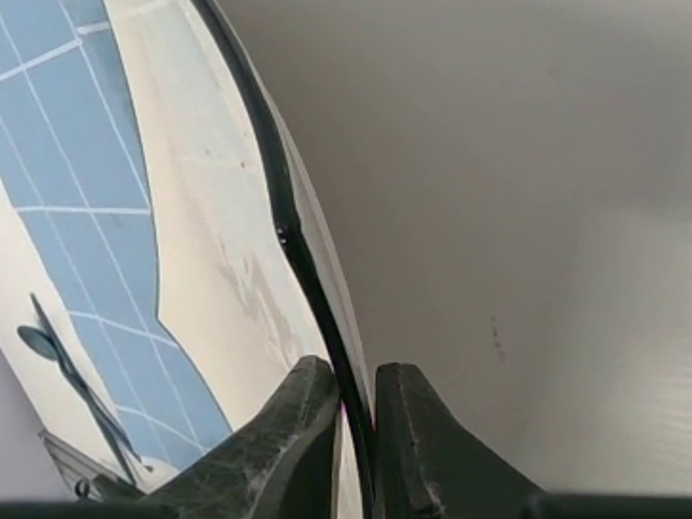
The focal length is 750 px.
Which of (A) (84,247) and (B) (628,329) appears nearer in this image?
(B) (628,329)

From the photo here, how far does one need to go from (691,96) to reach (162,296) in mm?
311

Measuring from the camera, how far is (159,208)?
0.353 metres

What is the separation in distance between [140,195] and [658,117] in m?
0.268

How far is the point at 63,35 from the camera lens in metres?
0.346

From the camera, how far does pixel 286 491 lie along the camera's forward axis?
0.260ft

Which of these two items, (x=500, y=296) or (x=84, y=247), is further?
(x=84, y=247)

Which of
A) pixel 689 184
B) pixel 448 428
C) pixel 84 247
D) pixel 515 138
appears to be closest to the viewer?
pixel 448 428

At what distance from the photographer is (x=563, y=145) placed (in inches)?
6.71

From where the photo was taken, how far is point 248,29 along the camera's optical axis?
23.9 cm

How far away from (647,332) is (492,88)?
6.9 centimetres

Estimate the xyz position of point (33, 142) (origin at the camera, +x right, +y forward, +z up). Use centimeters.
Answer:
(-18.2, 44.2, 6.8)

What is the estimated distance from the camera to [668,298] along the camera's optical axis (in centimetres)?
16.8

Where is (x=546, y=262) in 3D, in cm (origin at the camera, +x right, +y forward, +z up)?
(5.2, 19.1, -0.1)

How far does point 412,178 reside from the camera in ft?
0.702

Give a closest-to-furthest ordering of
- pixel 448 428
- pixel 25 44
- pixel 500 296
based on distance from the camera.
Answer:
pixel 448 428 < pixel 500 296 < pixel 25 44

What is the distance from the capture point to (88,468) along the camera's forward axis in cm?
80.6

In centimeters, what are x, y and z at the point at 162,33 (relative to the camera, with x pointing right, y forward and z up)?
(-6.6, 27.3, 8.1)

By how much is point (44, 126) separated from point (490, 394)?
302 mm

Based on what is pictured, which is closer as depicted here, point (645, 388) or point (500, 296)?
point (645, 388)

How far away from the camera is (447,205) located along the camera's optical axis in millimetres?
209

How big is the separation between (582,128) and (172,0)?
157 mm

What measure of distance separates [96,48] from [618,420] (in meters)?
0.259
